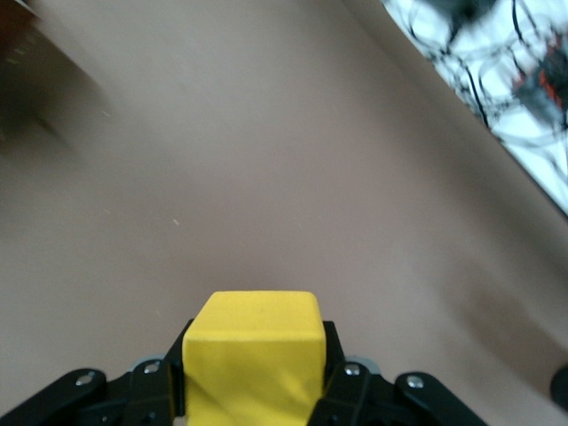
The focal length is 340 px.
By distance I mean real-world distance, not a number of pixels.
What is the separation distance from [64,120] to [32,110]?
4.5cm

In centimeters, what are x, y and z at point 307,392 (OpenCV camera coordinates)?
(0.8, 6.3, 12.1)

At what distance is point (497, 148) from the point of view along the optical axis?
0.564 m

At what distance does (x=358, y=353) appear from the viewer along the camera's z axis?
0.575 m

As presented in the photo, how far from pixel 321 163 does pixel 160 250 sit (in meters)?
0.285

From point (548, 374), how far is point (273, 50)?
733mm

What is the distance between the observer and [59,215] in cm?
51.0

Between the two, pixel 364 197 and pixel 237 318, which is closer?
pixel 237 318

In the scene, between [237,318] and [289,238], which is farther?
[289,238]

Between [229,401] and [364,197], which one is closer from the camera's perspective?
[229,401]

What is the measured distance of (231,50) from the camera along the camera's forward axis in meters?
0.511

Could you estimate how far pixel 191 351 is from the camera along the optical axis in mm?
118

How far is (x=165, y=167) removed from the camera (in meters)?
0.518

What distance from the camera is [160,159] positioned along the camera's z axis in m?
0.516

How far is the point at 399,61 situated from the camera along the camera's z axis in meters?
0.536

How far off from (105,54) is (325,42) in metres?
0.326

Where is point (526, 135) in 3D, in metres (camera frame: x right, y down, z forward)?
(0.376, -0.124, 0.531)

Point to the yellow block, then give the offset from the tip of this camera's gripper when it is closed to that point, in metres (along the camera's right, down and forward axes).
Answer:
(255,359), offset (0.000, -0.009, -0.045)
